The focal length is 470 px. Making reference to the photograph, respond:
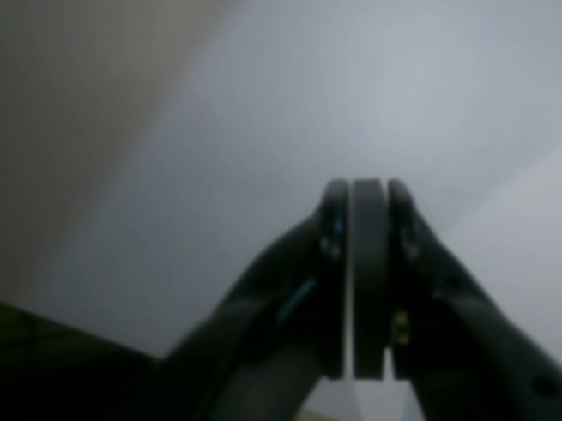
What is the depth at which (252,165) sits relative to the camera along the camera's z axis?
0.713 ft

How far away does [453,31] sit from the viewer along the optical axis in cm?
18.3

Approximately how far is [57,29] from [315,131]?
16.1cm

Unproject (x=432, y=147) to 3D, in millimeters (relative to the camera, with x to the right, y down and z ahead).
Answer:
(61, -25, 181)

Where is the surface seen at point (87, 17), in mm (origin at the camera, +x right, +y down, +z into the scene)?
(-98, -100, 269)

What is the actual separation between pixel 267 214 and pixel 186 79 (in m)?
0.08

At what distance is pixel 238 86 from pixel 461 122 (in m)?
0.10

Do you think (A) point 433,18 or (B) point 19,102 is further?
(B) point 19,102

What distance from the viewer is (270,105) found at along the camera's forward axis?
216 mm

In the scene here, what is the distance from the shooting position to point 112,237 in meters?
0.25

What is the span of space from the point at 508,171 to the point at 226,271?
0.420 ft

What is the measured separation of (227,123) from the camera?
0.23 m

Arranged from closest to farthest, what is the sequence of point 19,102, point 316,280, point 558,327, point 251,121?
point 316,280
point 558,327
point 251,121
point 19,102

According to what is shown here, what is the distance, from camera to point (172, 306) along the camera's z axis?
0.23m

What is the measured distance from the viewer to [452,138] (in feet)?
0.58

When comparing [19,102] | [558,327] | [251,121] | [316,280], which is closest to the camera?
[316,280]

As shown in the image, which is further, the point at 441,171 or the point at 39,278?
the point at 39,278

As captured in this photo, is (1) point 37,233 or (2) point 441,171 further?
(1) point 37,233

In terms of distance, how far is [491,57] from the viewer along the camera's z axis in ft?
0.57

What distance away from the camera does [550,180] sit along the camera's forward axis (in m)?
0.16

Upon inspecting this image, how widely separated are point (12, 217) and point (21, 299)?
0.04 meters

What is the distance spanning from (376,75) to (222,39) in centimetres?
7.9

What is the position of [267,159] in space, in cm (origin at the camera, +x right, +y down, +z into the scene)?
(-0.5, -2.3, 21.5)
